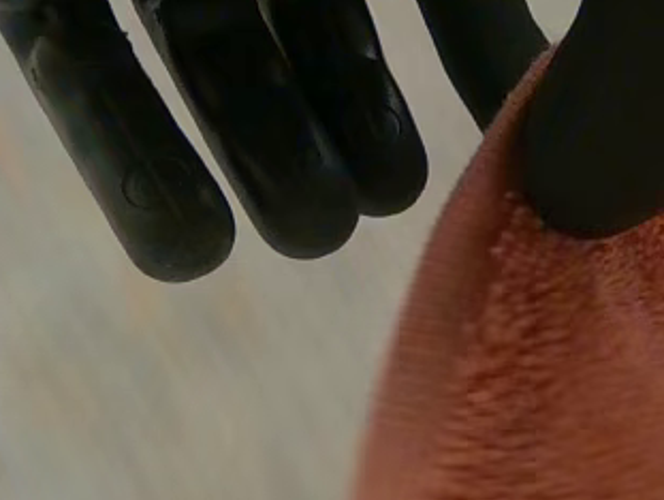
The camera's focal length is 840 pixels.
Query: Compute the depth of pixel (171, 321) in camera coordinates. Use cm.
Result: ~60.1cm
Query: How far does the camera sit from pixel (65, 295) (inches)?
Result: ~23.7in
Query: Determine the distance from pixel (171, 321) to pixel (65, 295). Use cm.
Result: ~7.6cm
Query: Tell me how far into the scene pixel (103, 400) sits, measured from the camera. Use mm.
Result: ~592mm
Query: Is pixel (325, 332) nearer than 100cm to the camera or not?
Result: Yes
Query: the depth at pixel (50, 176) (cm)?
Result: ~61.4cm
